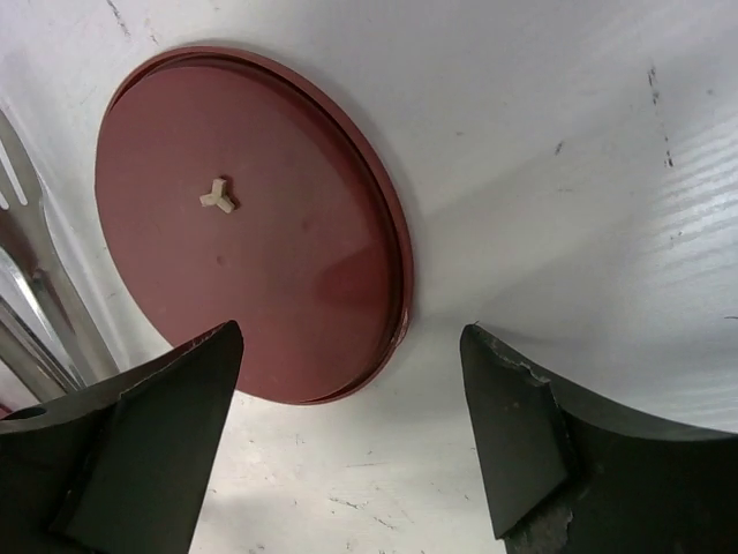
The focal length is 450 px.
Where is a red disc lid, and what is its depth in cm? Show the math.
Location: (293, 251)
Endpoints: (135, 71), (370, 377)
Span in the image = sqrt((370 - 135)^2 + (377 - 71)^2) = 386 px
Physical span: about 13.9 cm
Distance from the camera = focal length * physical span / span in the image = 450 * 13.9 / 386 = 16.2 cm
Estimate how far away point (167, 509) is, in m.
0.10
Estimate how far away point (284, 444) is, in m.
0.23
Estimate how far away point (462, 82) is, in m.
0.12
